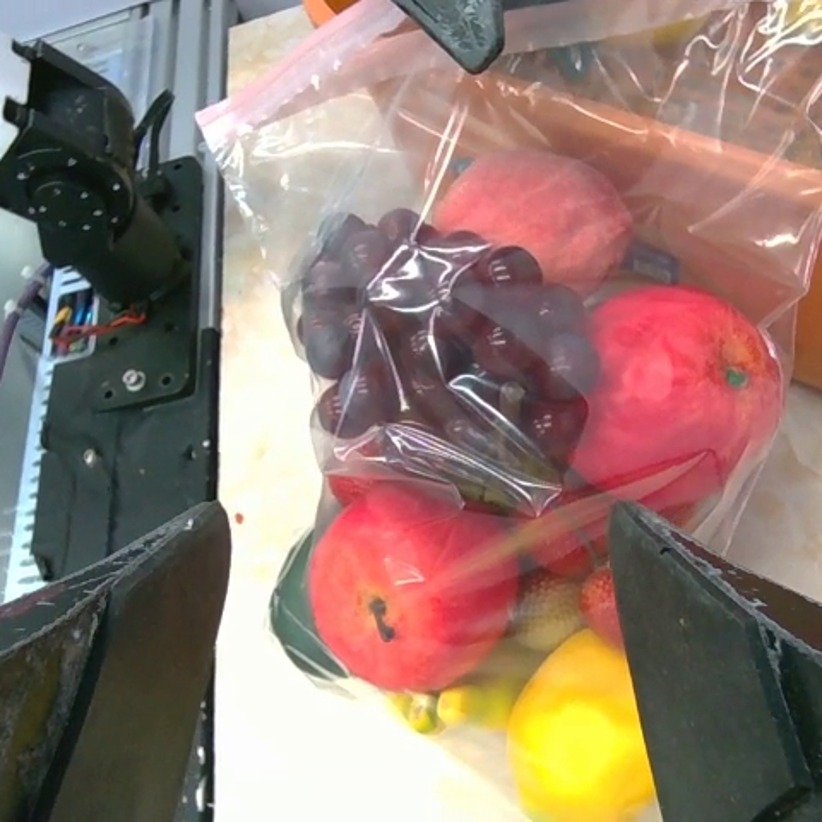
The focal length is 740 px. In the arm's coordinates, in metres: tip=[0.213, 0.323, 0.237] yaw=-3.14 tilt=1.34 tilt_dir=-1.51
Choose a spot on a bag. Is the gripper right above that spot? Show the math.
Bag: pixel (536, 223)
Where the gripper would land: (484, 610)
Gap right in the image ≈ 0.026 m
Gap up in the image ≈ 0.104 m
Image right, in the arm's axes = (cos(yaw), sin(yaw)) = (cos(-3.14), sin(-3.14)) = (-1.000, -0.002)
Image up, in the arm's axes = (-sin(yaw), cos(yaw)) = (0.002, -1.000)
Move = gap right × image right + gap up × image up = 0.026 × (-1.000, -0.002) + 0.104 × (0.002, -1.000) = (-0.026, -0.104) m
New position = tip + move = (0.213, 0.323) + (-0.026, -0.104) = (0.187, 0.219) m
Distance to move = √((-0.026)² + (-0.104)²) = 0.107 m
Lined up (within 0.02 m)? 0.107 ≥ 0.02, so no
